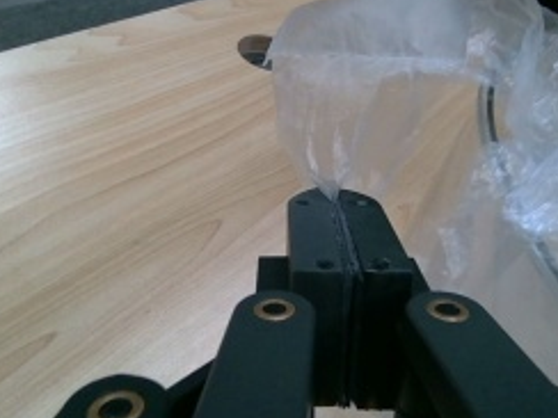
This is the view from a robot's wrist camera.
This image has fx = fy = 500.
pixel column 49, row 254 depth value = 0.233 m
camera-nearest of pixel column 312, row 263 and pixel column 357, row 28 = Pixel column 312, row 263
measured distance pixel column 49, row 254 to pixel column 357, row 28 = 0.171 m
camera depth of pixel column 106, row 3 = 1.559 m
distance from camera to pixel column 190, row 51 = 0.366 m
nearer item, pixel column 213, row 202 vs pixel column 282, row 272 = Pixel column 282, row 272
